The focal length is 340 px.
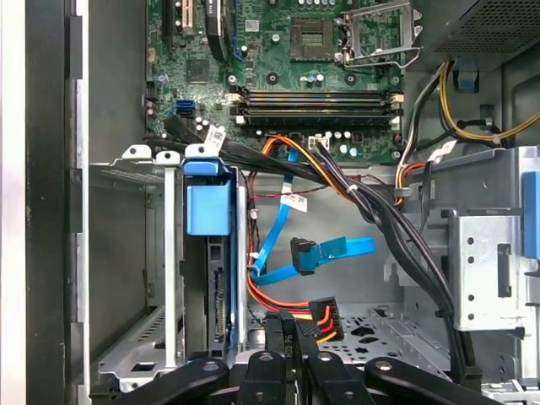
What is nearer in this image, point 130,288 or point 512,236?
point 512,236

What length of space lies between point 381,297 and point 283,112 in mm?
209

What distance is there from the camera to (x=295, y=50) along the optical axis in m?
0.320

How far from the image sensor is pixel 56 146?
0.161 meters

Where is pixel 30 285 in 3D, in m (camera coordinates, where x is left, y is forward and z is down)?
(0.115, 0.160, 0.038)

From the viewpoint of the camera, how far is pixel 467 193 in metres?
0.222

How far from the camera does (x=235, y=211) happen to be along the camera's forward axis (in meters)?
0.191

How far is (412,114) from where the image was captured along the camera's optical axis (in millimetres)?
324

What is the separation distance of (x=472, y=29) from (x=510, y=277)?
0.195 m

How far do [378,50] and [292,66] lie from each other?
8.1cm

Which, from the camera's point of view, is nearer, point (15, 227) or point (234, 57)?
point (15, 227)

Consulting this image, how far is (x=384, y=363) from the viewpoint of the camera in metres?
0.109

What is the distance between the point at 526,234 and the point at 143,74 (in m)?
0.322

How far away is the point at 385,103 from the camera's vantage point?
0.315 m

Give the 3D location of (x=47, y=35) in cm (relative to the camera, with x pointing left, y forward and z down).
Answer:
(10.7, 16.0, -8.3)

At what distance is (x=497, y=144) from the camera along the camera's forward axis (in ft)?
0.901

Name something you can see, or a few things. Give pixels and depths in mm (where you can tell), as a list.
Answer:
- disk (209, 211): 178 mm
- power plug (321, 312): 193 mm
- loose blue data cable (325, 251)

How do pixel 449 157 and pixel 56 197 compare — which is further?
pixel 449 157
